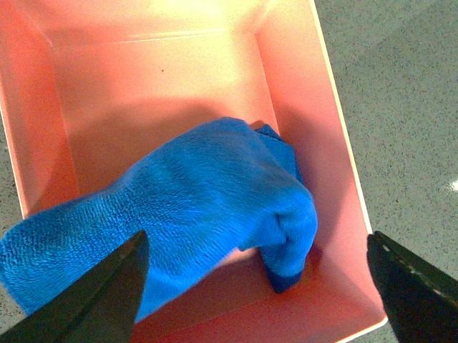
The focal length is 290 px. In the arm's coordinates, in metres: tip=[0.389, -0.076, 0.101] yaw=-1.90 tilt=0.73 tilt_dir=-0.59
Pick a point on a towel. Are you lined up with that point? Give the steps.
Towel: at (194, 206)
Where the gripper would land if lowered straight down: (211, 233)
Error right in the picture ≈ -0.012 m
Error up in the picture ≈ 0.016 m
Picture right, in the arm's axes = (cos(yaw), sin(yaw)) = (cos(-1.90), sin(-1.90)) = (-0.323, -0.946)
Picture up, in the arm's axes = (-sin(yaw), cos(yaw)) = (0.946, -0.323)
Move = error right * picture right + error up * picture up = -0.012 * (-0.323, -0.946) + 0.016 * (0.946, -0.323) = (0.019, 0.006) m
Target = tip + move = (0.389, -0.076) + (0.019, 0.006) = (0.408, -0.070) m
Length of the move = sqrt(0.019^2 + 0.006^2) = 0.01992 m
Lined up (within 0.02 m)? 0.01992 < 0.02, so yes
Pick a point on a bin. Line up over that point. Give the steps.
Bin: at (300, 93)
Where the gripper would land if lowered straight down: (211, 233)
Error right in the picture ≈ 0.091 m
Error up in the picture ≈ 0.129 m
Picture right, in the arm's axes = (cos(yaw), sin(yaw)) = (cos(-1.90), sin(-1.90)) = (-0.323, -0.946)
Picture up, in the arm's axes = (-sin(yaw), cos(yaw)) = (0.946, -0.323)
Move = error right * picture right + error up * picture up = 0.091 * (-0.323, -0.946) + 0.129 * (0.946, -0.323) = (0.093, -0.128) m
Target = tip + move = (0.389, -0.076) + (0.093, -0.128) = (0.482, -0.204) m
Length of the move = sqrt(0.093^2 + (-0.128)^2) = 0.158 m
Lined up already (within 0.02 m)? 0.158 >= 0.02, so no
